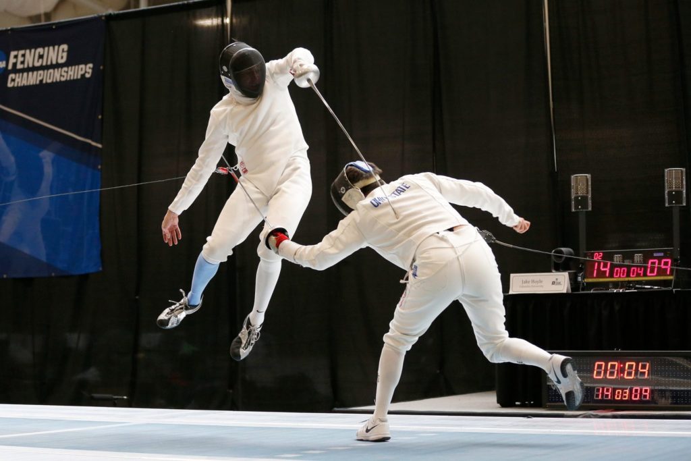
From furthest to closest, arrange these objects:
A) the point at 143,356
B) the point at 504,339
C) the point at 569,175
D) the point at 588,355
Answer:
1. the point at 143,356
2. the point at 569,175
3. the point at 588,355
4. the point at 504,339

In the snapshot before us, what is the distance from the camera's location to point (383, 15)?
6719 millimetres

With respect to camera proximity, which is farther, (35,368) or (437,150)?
(35,368)

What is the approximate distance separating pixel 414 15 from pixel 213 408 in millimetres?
3735

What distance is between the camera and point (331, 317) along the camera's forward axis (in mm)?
6691

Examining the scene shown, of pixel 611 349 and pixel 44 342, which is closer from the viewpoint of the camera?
pixel 611 349

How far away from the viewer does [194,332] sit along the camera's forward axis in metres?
7.20

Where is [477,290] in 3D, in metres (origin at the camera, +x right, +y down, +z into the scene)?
(0.52, 0.24, 3.19)

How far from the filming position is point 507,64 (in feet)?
20.9

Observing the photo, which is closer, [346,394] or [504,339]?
[504,339]

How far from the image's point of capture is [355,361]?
6656mm

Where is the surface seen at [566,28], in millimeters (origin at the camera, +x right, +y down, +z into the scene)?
(1677, -1537, 6188)

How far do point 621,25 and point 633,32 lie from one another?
10 centimetres

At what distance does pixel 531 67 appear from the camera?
628 centimetres

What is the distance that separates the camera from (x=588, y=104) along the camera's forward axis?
20.2ft

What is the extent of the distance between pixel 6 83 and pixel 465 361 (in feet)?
17.2

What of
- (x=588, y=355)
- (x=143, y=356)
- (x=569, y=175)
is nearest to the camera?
(x=588, y=355)

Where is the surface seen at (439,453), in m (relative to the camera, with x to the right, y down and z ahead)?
(0.33, 0.79, 2.88)

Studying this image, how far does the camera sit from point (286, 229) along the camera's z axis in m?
3.71

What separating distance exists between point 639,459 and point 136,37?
6.31 metres

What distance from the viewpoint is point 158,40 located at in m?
7.53

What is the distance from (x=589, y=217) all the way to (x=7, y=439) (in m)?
4.29

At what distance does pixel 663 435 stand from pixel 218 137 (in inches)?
93.6
